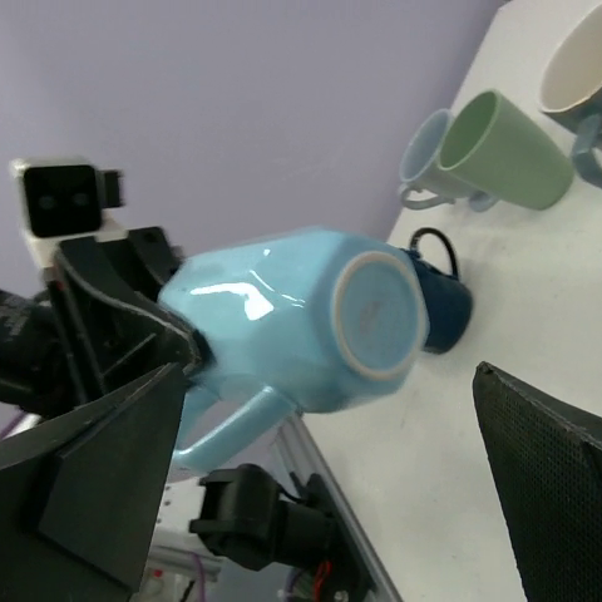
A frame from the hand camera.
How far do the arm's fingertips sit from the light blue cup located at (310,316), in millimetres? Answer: 25 millimetres
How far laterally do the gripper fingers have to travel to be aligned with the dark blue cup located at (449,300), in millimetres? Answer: right: 118 millimetres
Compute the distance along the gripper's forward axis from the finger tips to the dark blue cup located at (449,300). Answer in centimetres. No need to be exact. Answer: 23 centimetres
